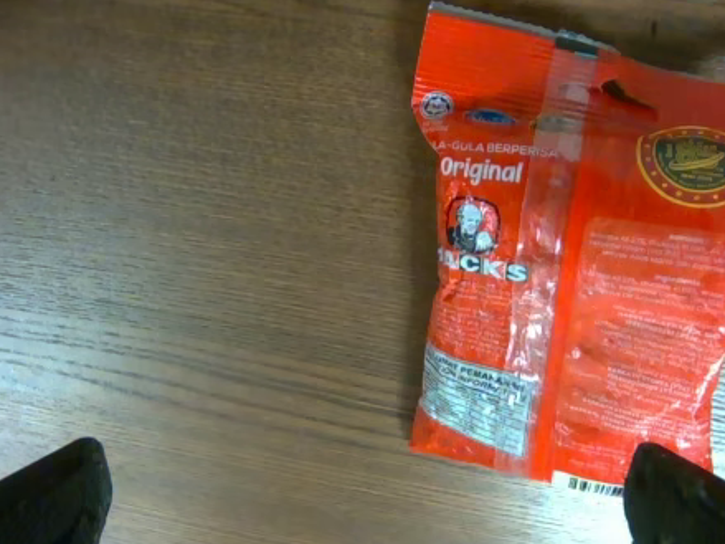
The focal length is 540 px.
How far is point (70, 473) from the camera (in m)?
0.083
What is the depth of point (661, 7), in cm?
16.2
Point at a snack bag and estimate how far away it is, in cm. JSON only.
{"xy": [631, 174], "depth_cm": 14.0}
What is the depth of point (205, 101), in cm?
19.1
